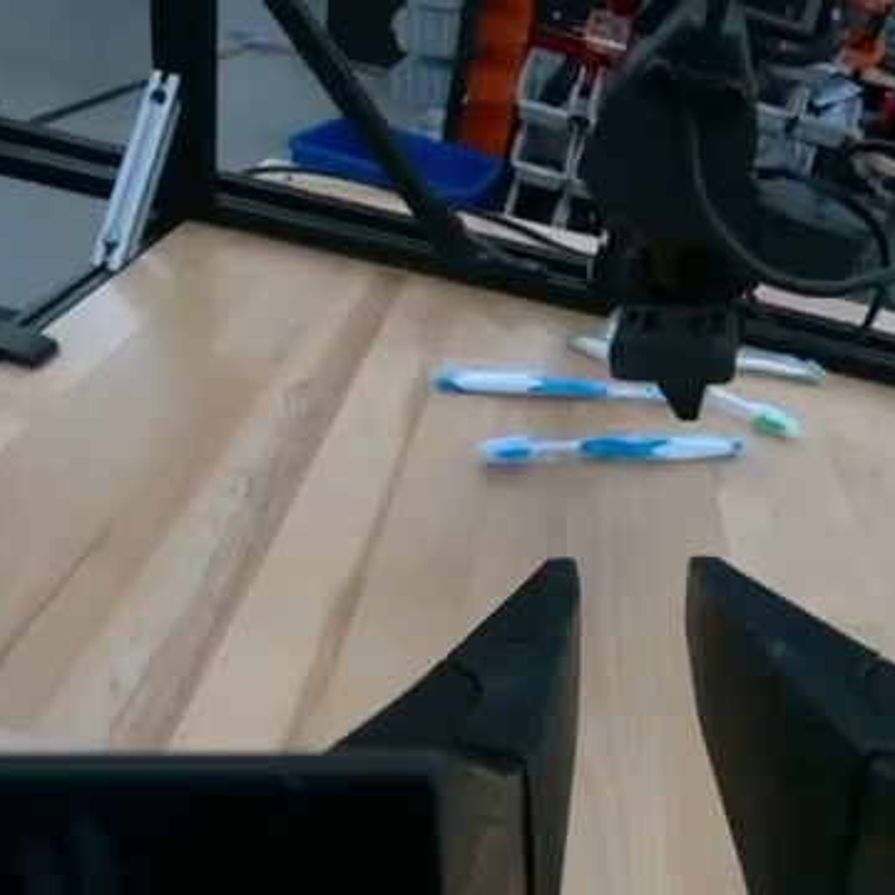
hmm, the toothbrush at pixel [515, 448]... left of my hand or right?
left
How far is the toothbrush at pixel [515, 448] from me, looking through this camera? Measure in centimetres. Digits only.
47.7
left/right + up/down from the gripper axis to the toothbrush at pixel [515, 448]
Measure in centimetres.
3.2 left, then 11.1 down
